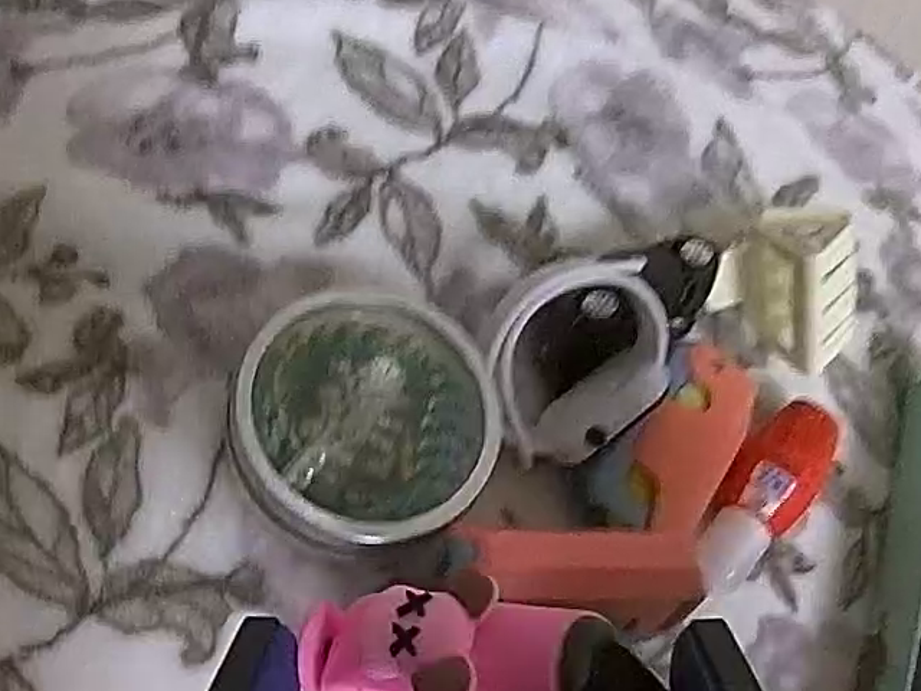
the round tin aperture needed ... 70 millimetres
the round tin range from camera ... 225 millimetres
